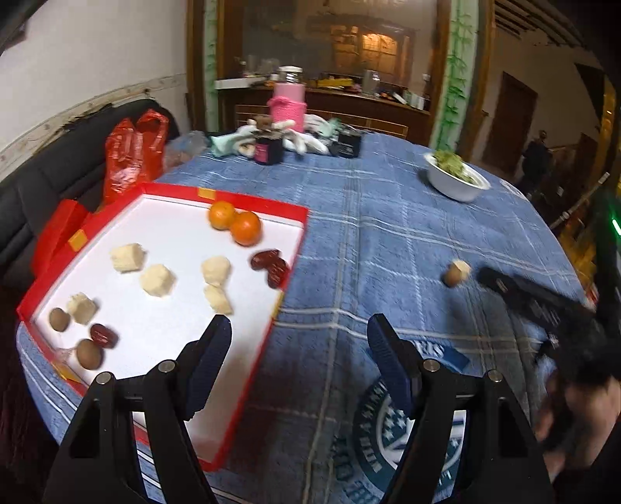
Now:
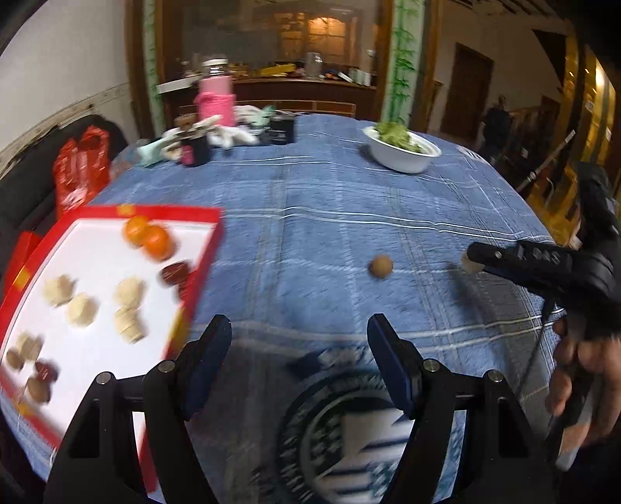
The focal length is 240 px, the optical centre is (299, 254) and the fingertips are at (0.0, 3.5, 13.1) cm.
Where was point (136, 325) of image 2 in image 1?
[226, 302]
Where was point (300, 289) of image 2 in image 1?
[377, 289]
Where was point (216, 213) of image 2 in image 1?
[305, 211]
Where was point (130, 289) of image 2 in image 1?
[220, 268]
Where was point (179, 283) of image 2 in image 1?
[269, 269]
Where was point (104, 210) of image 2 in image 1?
[181, 190]
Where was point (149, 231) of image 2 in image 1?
[238, 217]
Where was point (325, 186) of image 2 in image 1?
[391, 203]
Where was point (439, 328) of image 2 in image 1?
[481, 335]
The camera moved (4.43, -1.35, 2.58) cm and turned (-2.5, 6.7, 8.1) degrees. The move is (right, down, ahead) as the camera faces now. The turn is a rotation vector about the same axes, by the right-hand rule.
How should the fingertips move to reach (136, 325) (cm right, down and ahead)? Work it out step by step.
Same point in image 1: (226, 302)
Lens distortion: too large to triangulate
Estimated depth ~ 12.6 cm
Right of the camera ~ -10.8 cm
Down from the camera ~ 4.7 cm
Offset = (right, down, depth) - fingertips = (-10.8, 4.7, 12.6) - (0.0, 3.5, 13.1) = (-10.8, 1.2, -0.5) cm
Between the fingers? no
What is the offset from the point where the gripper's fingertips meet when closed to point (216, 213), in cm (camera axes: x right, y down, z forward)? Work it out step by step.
Same point in image 1: (305, 211)
Lens distortion: small
Without the rotation = (305, 211) rotated by (2.5, -6.7, -8.1) degrees = (270, 201)
Parallax in x = 270 - 216 = 54 px
Pixels from centre = 270 - 299 = -29 px
Depth = (focal length * move right - pixels from centre * move ahead) / parallax = (240 * 4.43 - (-29) * 2.58) / 54 = (1063.2 - (-74.82)) / 54 = 1138.02 / 54 = 21.1 cm
Right of the camera ~ -7.7 cm
Down from the camera ~ -3.8 cm
Offset = (right, down, depth) - fingertips = (-7.7, -3.8, 21.1) - (0.0, 3.5, 13.1) = (-7.7, -7.3, 8.0) cm
Between the fingers? no
